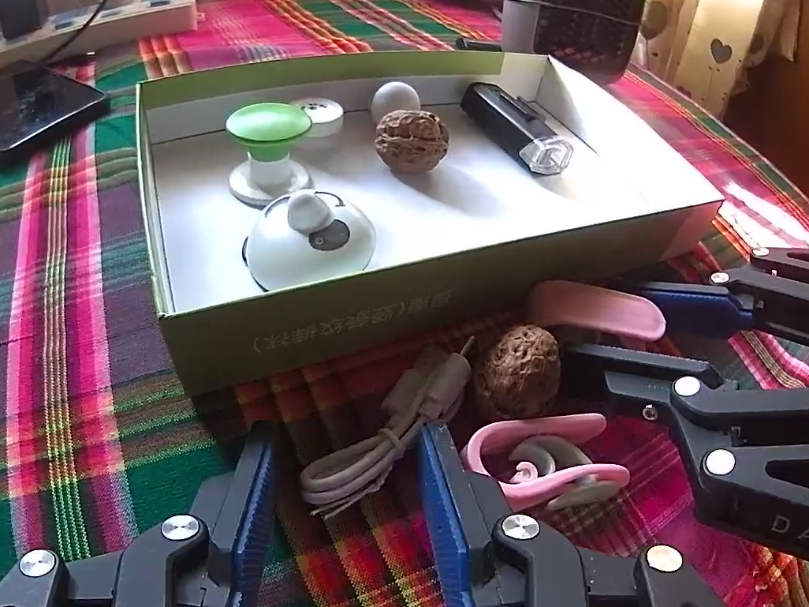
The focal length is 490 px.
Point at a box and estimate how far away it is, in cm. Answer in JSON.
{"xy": [513, 214], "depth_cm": 20.0}
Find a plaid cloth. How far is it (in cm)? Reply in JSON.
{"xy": [1, 406], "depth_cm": 12.5}
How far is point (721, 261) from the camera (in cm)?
20.1
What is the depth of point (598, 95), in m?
0.231
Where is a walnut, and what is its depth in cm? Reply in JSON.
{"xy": [412, 139], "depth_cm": 19.4}
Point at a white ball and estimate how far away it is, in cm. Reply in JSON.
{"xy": [390, 96], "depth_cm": 21.7}
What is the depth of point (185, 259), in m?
0.166
